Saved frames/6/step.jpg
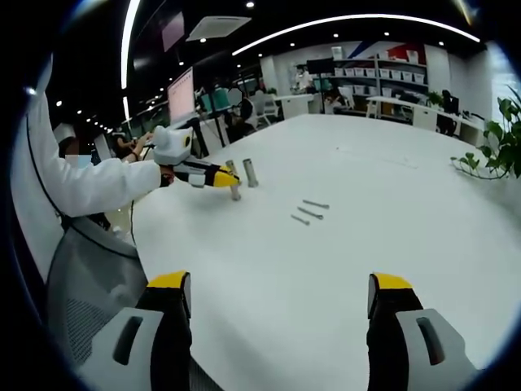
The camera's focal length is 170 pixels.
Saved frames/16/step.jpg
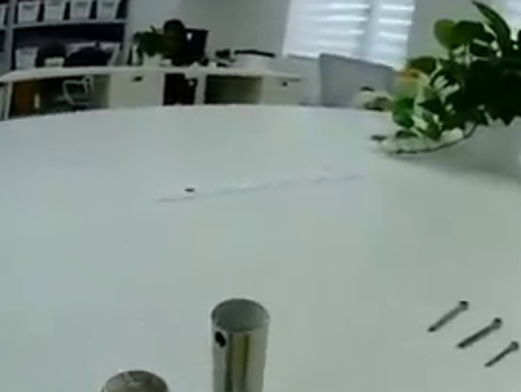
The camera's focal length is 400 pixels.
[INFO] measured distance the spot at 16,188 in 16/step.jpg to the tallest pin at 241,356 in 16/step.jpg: 0.4 m
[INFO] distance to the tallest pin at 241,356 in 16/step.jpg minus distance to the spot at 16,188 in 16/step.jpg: -0.3 m
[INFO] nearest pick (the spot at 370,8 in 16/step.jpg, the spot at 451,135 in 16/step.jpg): the spot at 451,135 in 16/step.jpg
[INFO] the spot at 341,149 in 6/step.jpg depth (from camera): 0.5 m
